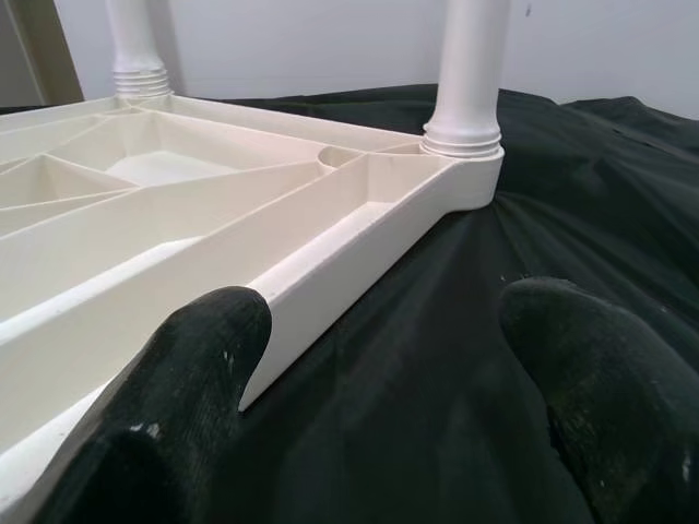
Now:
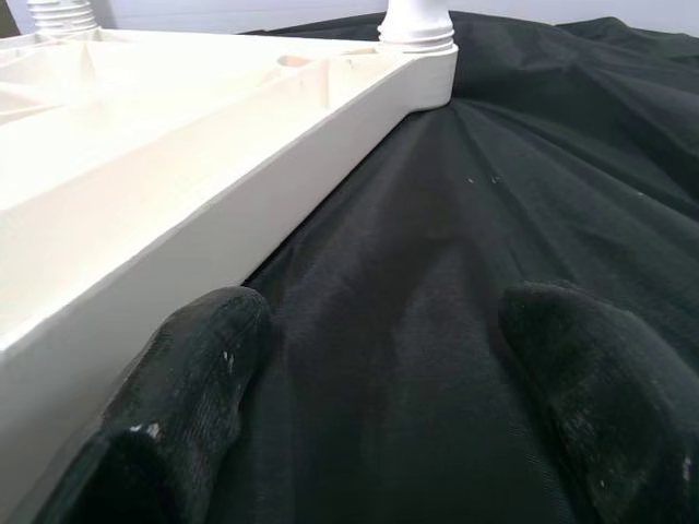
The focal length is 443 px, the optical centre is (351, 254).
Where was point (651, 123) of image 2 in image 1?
[674, 225]
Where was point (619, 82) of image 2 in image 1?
[645, 182]
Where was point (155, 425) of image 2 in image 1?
on the gripper
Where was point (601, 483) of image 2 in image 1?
on the gripper
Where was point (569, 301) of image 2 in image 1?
on the gripper
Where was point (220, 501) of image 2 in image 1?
on the gripper
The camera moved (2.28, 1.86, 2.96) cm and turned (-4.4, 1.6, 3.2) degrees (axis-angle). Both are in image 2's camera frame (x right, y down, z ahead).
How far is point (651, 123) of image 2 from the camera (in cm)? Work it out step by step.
Match in image 1: (674, 225)
Lens distortion: small
Without the rotation = (674, 225) rotated by (4.4, -1.6, -3.2) degrees = (655, 174)
Shift in y = 174 − 123 = 51 px
Pixels from centre = 174 − 254 = -80 px
Depth = (focal length × move down − pixels from centre × move ahead) / shift = (443 × 1.86 − (-80) × 2.96) / 51 = (823.98 − (-236.8)) / 51 = 1060.78 / 51 = 20.8 cm
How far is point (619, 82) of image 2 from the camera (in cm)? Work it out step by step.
Match in image 1: (645, 182)
Lens distortion: small
Without the rotation = (645, 182) rotated by (4.4, -1.6, -3.2) degrees = (627, 132)
Shift in y = 132 − 82 = 50 px
Pixels from centre = 132 − 254 = -122 px
Depth = (focal length × move down − pixels from centre × move ahead) / shift = (443 × 1.86 − (-122) × 2.96) / 50 = (823.98 − (-361.12)) / 50 = 1185.1 / 50 = 23.7 cm
